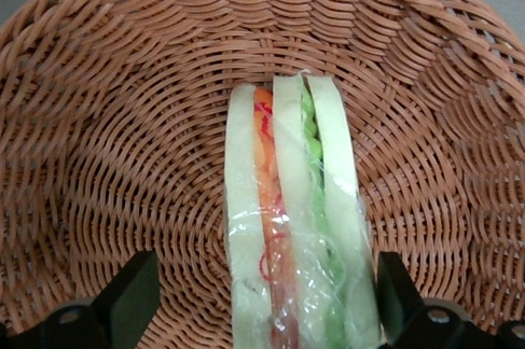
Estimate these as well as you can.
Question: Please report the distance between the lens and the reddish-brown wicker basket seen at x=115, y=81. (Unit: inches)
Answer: The depth of the reddish-brown wicker basket seen at x=115, y=81 is 8.2 in.

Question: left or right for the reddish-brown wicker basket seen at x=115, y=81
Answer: Relative to the gripper, the reddish-brown wicker basket seen at x=115, y=81 is on the left.

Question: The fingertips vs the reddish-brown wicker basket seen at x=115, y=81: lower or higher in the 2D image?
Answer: The fingertips are lower in the 2D image.

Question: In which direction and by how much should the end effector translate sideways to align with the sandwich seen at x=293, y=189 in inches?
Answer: With respect to the gripper tips, the lateral displacement of the sandwich seen at x=293, y=189 is 0.4 in right.

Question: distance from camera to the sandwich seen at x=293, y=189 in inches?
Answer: The sandwich seen at x=293, y=189 has a depth from the camera of 6.3 in.

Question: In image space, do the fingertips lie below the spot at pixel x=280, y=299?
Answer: No.

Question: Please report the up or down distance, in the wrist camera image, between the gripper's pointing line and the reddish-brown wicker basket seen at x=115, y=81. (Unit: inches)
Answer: Viewed through the wrist-mounted camera, the reddish-brown wicker basket seen at x=115, y=81 is displaced vertically from the gripper's boresight by 2.7 in up.

